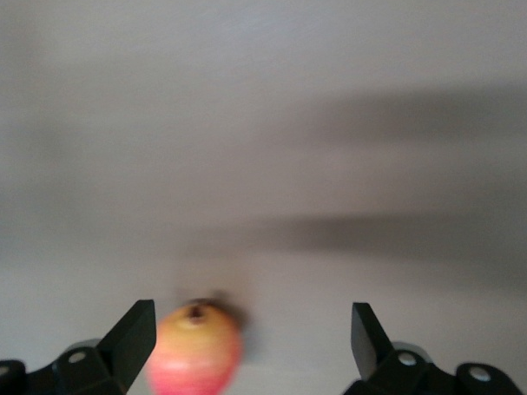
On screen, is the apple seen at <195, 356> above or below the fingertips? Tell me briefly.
In the 2D image, the apple seen at <195, 356> is below the fingertips.

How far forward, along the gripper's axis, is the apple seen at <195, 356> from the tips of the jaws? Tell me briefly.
The approach-axis offset between the TCP and the apple seen at <195, 356> is 9.4 cm.

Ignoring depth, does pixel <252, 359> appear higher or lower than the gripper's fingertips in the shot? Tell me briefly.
In the shot, pixel <252, 359> appears lower than the gripper's fingertips.

